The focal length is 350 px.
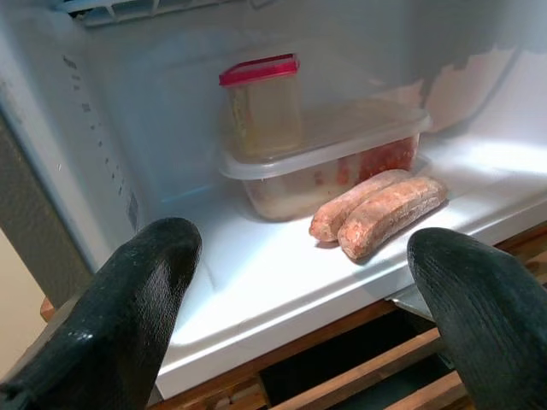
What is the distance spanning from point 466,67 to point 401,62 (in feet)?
0.250

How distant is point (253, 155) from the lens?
0.285 meters

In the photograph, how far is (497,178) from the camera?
0.298 metres

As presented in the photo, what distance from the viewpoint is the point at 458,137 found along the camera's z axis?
1.213 feet

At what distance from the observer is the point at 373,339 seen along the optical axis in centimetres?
24.5

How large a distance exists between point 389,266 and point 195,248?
0.574ft

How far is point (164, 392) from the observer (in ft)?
0.677

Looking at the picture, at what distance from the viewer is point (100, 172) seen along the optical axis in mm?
190

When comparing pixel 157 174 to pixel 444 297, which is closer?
pixel 444 297

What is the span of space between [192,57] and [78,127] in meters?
0.188

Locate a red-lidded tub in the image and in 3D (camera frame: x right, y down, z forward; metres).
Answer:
(261,102), at (-0.012, -0.079, 0.270)

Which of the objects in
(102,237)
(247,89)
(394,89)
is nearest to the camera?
(102,237)

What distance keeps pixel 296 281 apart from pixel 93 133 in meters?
0.156

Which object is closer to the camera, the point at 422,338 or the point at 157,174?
the point at 422,338

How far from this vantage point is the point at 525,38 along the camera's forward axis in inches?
11.42

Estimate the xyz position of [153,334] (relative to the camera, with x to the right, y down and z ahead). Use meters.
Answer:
(-0.026, 0.028, 0.074)

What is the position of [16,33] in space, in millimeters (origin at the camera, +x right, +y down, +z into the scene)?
(-103, -67, 137)

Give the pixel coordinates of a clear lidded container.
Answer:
[326,157]

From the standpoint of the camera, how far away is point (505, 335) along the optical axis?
62 mm
